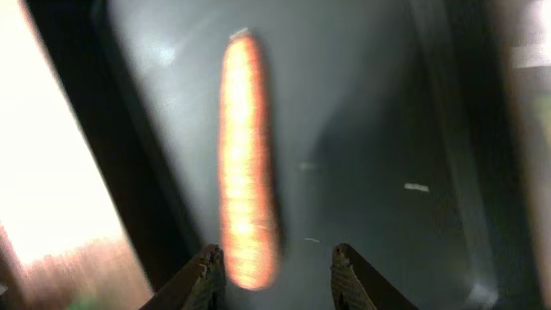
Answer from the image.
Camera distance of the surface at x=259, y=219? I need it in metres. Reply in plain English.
The surface at x=259, y=219 lies at roughly 0.166 m from the camera.
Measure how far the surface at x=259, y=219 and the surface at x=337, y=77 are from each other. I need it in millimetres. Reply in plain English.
A string stretched from the surface at x=259, y=219 to the surface at x=337, y=77 would measure 86 mm.
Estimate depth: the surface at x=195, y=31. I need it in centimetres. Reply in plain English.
Seen from the camera, the surface at x=195, y=31 lies at a depth of 16.7 cm.
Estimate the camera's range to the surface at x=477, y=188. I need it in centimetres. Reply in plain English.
The depth of the surface at x=477, y=188 is 19.0 cm.
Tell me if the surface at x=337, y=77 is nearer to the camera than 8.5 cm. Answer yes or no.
no
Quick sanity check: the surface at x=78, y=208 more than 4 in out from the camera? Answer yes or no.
yes
